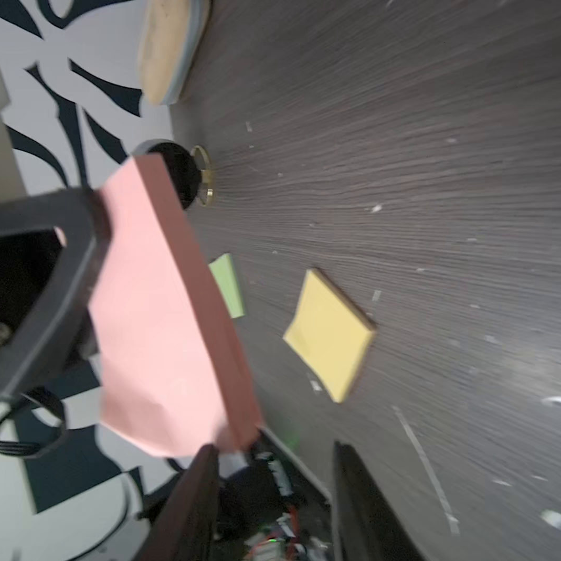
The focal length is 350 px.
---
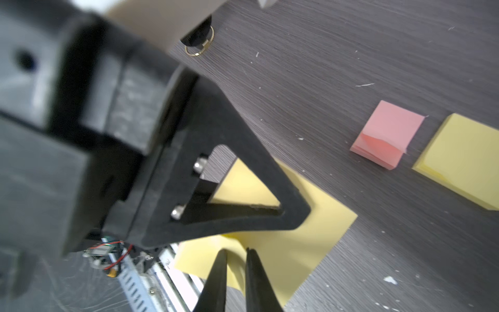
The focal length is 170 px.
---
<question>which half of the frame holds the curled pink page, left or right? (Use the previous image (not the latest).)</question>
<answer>left</answer>
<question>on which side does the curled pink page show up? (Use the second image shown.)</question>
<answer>right</answer>
